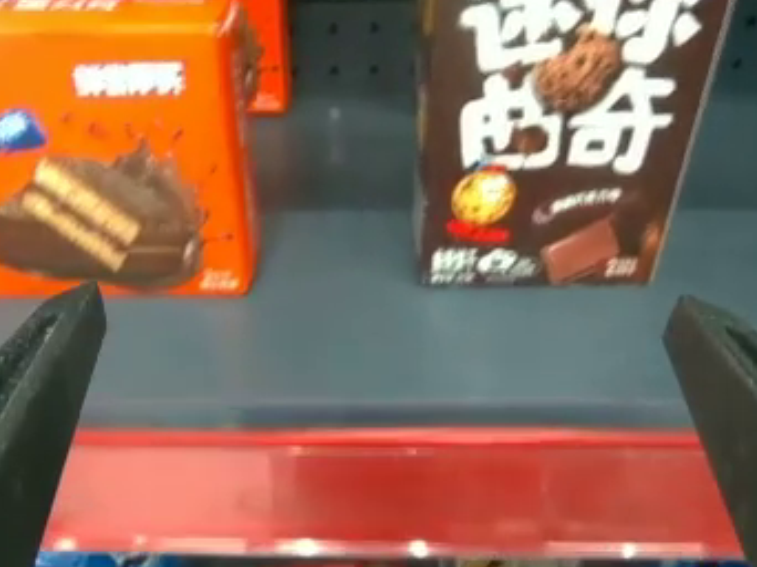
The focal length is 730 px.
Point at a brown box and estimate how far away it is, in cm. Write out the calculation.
Location: (572, 34)
Edges: (419, 117), (698, 117)
Size in pixels = 698 - 419 = 279 px
Actual size ~ 9.3 cm
Distance = focal length * actual size / size in pixels = 730 * 9.3 / 279 = 24.3 cm
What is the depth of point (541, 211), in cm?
26.0
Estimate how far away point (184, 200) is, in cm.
25.1
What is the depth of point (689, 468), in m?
0.222
